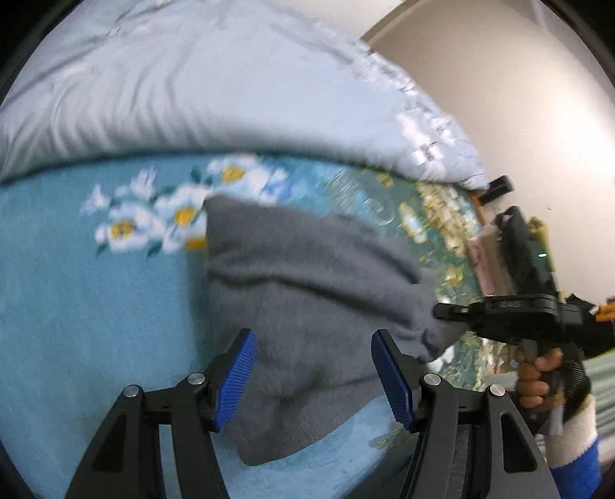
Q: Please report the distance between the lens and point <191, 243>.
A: Roughly 21.4 cm
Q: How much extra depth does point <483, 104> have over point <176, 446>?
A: Roughly 131.7 cm
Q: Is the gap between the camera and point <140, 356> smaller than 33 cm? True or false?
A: True
